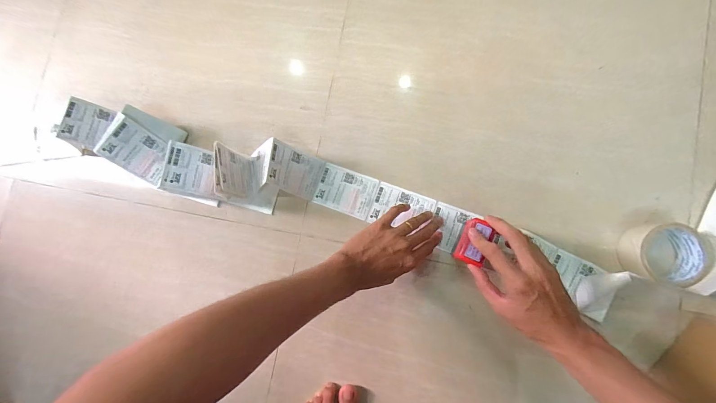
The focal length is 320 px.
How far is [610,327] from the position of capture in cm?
48.2

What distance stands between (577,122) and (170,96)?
2.396ft

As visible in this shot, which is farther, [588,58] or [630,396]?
[588,58]

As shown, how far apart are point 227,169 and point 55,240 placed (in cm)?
40.6

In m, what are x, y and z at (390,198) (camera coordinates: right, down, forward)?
(0.056, -0.005, 0.549)

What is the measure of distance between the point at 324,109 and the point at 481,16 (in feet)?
1.061

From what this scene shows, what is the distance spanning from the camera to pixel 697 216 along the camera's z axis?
0.491 m

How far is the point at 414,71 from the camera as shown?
21.99 inches

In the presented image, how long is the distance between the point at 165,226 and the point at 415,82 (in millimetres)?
523

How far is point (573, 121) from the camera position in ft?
1.735

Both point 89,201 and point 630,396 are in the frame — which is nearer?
point 630,396

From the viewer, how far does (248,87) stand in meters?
0.596

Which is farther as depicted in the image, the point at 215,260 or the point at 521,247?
the point at 215,260

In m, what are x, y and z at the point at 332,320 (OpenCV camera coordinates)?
(-0.044, 0.203, 0.545)

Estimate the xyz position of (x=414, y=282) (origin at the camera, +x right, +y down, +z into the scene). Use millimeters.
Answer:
(95, 135, 531)

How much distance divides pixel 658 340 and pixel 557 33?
1.689 feet

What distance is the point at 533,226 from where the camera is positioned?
52.4cm

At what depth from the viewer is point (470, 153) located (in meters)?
0.548

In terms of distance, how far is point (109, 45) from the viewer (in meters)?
0.632

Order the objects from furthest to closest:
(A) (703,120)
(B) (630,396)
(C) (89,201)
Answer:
1. (C) (89,201)
2. (A) (703,120)
3. (B) (630,396)

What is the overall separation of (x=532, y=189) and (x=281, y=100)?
46.6 cm

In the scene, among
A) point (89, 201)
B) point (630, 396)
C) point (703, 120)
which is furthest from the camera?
point (89, 201)

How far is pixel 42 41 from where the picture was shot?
0.633 metres
